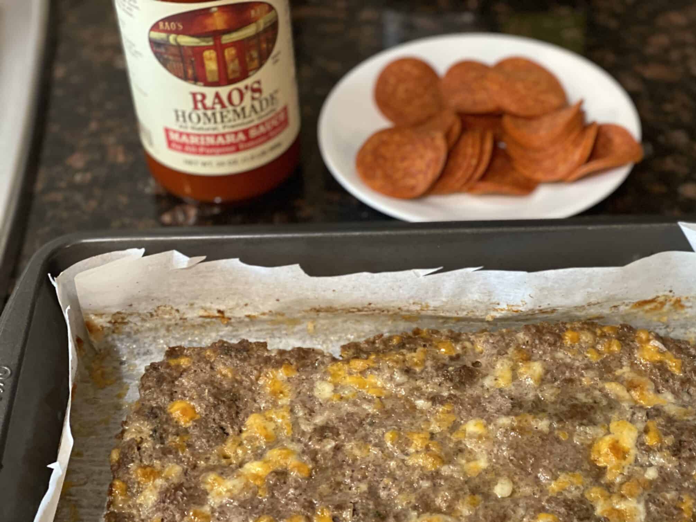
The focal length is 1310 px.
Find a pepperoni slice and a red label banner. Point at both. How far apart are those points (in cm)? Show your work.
Pepperoni slice: pixel (401, 160), depth ≈ 68.6 cm
Red label banner: pixel (227, 137), depth ≈ 63.2 cm
Offset across the image ≈ 8.2 cm
Depth offset = 68.6 − 63.2 = 5.4 cm
Distance = √(offset across the image² + depth offset²) = √(8.2² + 5.4²) = 9.8 cm
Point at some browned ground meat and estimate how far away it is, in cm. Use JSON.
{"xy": [425, 476], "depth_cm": 55.6}
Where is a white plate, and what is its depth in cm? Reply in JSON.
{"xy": [445, 51], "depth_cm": 76.7}
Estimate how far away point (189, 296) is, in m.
0.605
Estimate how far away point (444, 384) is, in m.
0.583
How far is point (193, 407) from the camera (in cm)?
57.5
